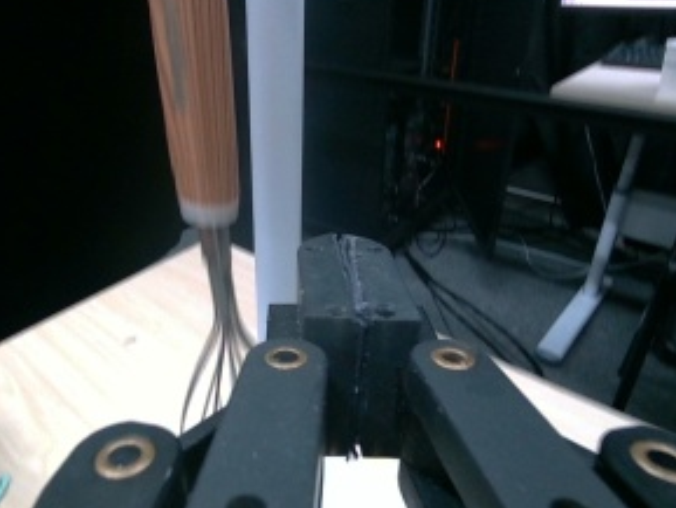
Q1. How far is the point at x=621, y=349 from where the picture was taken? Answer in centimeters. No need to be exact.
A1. 152 cm

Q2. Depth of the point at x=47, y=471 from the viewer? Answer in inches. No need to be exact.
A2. 16 in

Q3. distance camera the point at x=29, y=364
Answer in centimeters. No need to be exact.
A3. 51 cm

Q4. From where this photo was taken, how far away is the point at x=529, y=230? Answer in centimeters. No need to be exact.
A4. 211 cm

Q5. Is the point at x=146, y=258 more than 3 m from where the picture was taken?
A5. no

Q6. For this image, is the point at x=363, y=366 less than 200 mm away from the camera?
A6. yes

